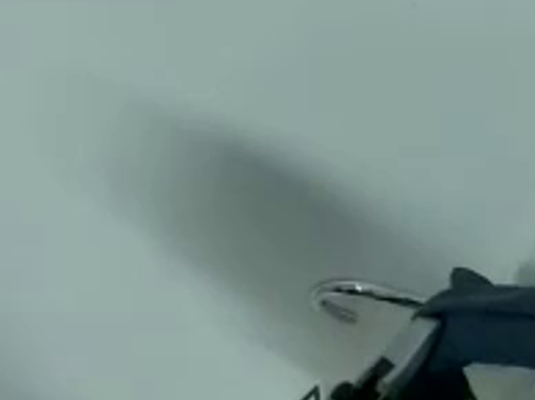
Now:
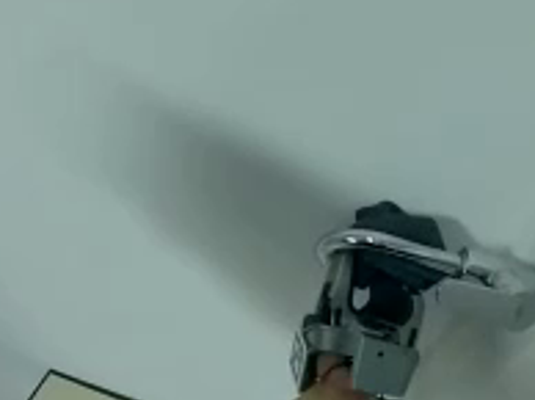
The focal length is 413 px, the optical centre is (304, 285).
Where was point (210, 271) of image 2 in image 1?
[209, 311]
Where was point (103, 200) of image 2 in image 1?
[108, 241]
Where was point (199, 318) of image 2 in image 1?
[199, 357]
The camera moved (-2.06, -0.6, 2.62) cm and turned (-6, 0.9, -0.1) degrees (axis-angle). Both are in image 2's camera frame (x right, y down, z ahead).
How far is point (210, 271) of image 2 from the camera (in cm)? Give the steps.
In image 1: (209, 311)
Lens distortion: small
With the camera's turn undone = (209, 311) rotated by (6, -0.9, 0.1) degrees = (202, 268)
Disparity in x = 202 - 210 = -8 px, too small to triangulate
Estimated depth ≈ 68.0 cm
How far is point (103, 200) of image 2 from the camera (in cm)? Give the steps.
In image 1: (108, 241)
Lens distortion: too large to triangulate
Estimated depth ≈ 62.8 cm
